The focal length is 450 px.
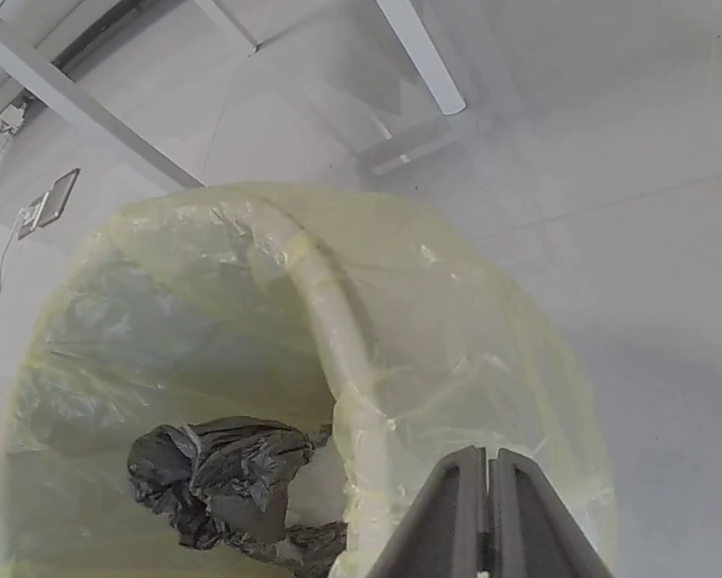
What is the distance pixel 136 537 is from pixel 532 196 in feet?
1.172

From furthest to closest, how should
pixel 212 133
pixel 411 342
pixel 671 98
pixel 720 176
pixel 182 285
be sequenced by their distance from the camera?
pixel 212 133
pixel 671 98
pixel 720 176
pixel 182 285
pixel 411 342

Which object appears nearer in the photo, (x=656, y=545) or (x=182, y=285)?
(x=182, y=285)

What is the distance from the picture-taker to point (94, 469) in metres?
0.203

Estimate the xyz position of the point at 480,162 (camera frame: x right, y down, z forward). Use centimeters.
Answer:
(11.0, -11.9, 40.6)

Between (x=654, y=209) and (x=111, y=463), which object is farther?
(x=654, y=209)

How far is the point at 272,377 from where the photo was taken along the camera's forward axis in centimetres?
23.5

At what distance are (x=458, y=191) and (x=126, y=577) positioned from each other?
370 mm

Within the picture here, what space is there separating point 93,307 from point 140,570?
116 mm

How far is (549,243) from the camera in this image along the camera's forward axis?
339mm

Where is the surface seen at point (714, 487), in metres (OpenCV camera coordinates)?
(0.208, 0.134, 0.218)

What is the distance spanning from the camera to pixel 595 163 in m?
0.338

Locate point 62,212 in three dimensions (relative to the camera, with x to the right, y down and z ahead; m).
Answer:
(-0.701, -0.153, 0.997)

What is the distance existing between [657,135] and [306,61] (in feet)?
1.754

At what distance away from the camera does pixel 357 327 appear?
105mm

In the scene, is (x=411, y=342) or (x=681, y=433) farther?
(x=681, y=433)

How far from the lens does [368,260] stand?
0.406 feet

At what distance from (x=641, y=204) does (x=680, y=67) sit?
0.159 meters

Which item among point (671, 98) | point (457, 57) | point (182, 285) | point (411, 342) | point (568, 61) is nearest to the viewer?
point (411, 342)

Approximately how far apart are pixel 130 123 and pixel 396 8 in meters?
0.858

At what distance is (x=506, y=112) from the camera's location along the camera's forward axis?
411mm

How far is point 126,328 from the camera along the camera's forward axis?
0.664ft

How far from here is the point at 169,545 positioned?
0.673 ft
